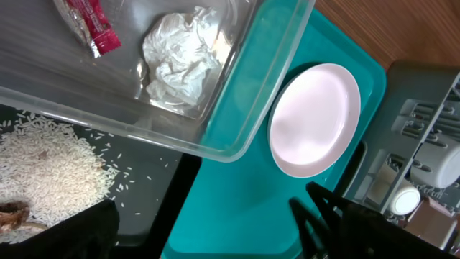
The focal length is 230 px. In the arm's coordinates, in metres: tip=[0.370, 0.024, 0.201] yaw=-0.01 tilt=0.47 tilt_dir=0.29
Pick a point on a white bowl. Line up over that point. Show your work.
White bowl: at (317, 106)
Where the gripper would land: (153, 108)
Offset right in the image: about 0.254 m
Offset up in the image: about -0.020 m
Image right, in the arm's axes = (cos(yaw), sin(yaw)) = (cos(-0.01), sin(-0.01)) = (1.000, -0.010)
Image up, in the arm's axes = (-sin(yaw), cos(yaw)) = (0.010, 1.000)
Move = offset right * image right + offset up * image up = 0.254 * (1.000, -0.010) + (-0.020) * (0.010, 1.000) = (0.254, -0.023) m
Target = tip + move = (0.370, 0.024) + (0.254, -0.023) = (0.624, 0.001) m
Length of the move = sqrt(0.254^2 + (-0.023)^2) = 0.255 m
Already lined up (within 0.02 m)? 0.255 >= 0.02, so no
